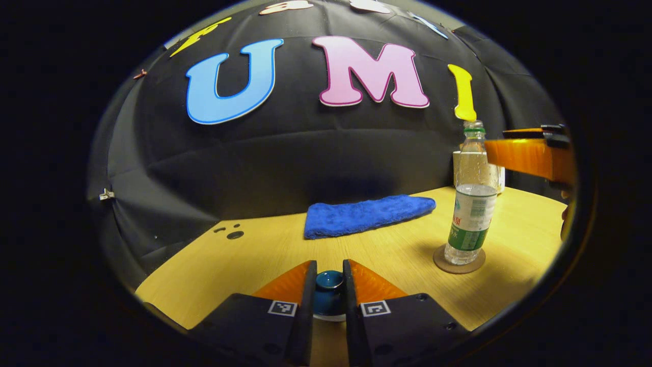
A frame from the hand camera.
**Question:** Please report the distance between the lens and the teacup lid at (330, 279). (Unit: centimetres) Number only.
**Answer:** 11.4

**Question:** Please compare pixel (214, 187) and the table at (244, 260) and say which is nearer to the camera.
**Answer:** table at (244, 260)

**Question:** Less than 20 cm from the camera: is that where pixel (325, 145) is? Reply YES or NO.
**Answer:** NO

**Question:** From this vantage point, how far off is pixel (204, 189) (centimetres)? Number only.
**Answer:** 42.1

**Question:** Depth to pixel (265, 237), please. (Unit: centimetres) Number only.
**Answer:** 37.0

